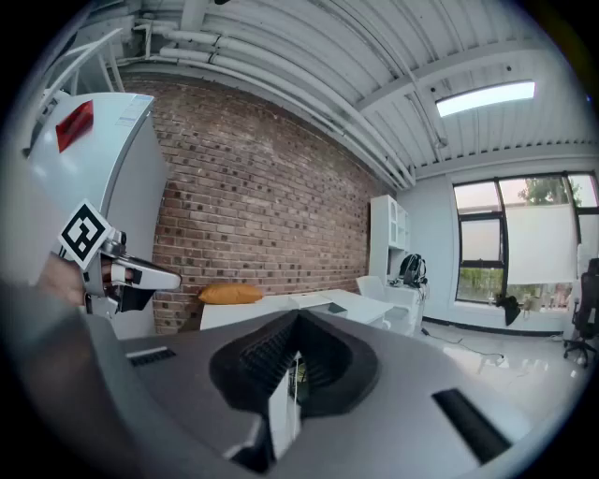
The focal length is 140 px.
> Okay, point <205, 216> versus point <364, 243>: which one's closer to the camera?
point <205, 216>
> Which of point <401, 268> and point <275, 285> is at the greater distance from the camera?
point <401, 268>
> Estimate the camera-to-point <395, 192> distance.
8.6 feet
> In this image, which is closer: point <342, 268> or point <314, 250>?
point <314, 250>
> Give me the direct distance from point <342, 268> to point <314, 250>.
1.5 feet
